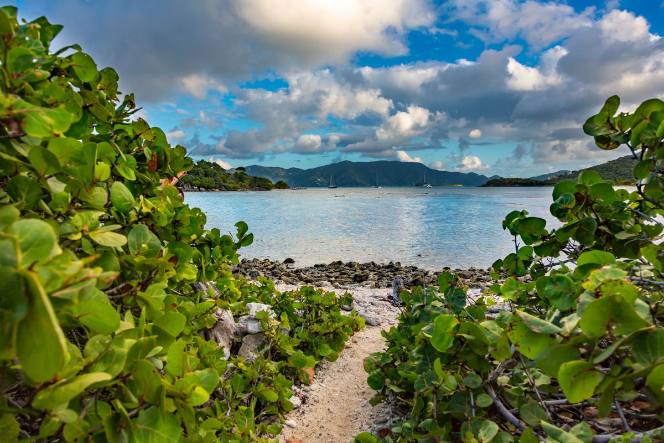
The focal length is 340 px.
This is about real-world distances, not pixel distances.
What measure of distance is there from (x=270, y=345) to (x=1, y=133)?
3120mm

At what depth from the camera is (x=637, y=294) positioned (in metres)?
1.00

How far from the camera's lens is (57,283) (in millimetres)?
602

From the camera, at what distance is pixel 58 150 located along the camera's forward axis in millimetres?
1063

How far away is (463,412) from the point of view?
5.63 feet

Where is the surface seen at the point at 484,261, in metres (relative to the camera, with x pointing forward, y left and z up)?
(16.11, -7.28, -1.91)

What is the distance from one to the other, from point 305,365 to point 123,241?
2856 mm

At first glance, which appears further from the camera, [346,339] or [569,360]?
[346,339]

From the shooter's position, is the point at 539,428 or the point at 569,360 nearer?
the point at 569,360

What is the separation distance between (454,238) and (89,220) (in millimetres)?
22490

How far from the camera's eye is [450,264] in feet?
50.7

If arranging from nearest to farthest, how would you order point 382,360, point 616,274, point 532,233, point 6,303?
point 6,303
point 616,274
point 532,233
point 382,360

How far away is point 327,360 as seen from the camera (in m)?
4.45

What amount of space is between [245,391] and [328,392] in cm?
107

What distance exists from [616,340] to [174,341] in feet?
4.47

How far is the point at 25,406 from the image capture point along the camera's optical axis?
4.11ft

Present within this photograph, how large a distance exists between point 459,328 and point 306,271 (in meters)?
12.5

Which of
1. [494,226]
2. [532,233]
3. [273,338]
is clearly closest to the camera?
[532,233]

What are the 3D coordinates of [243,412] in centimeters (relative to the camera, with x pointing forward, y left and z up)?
(268, 70, -151)

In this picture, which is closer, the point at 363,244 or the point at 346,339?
the point at 346,339

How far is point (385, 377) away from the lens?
2.97 metres

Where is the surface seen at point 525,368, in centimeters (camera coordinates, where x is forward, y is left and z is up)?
(153, -88, -66)

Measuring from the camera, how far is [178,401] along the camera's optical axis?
1.09m
